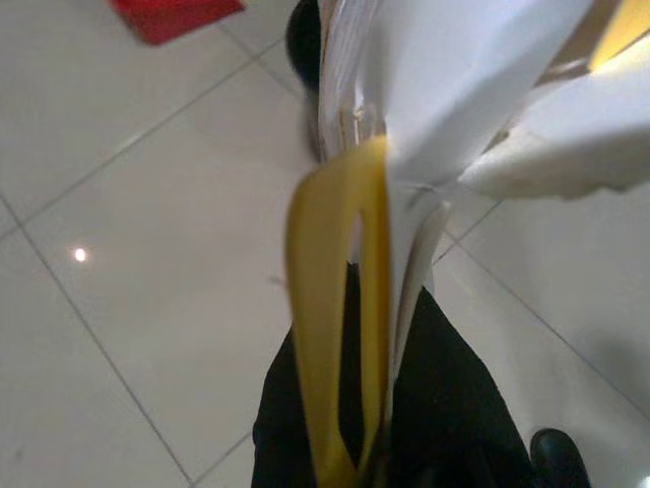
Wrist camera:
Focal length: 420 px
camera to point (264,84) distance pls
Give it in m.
About 0.812 m.
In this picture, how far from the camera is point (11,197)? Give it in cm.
Maybe 77.4 cm.
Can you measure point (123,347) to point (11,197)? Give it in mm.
roughly 389 mm
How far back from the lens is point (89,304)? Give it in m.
Maybe 0.681 m.
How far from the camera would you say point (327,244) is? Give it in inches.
Point (327,244) sits about 2.8 in away.
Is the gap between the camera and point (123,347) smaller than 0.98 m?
yes
